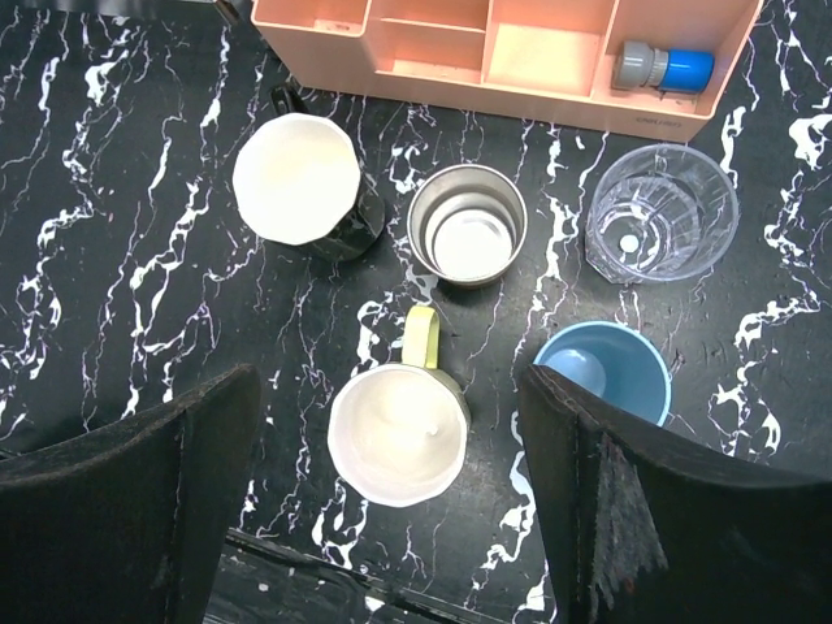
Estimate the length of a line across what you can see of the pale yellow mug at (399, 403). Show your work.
True size ≈ 7.6 cm
Edges: (364, 373), (463, 459)
Apparent size = √((463 − 364)² + (459 − 373)²) = 131 px
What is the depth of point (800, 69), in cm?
37.9
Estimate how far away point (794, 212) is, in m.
0.373
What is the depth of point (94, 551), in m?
0.069
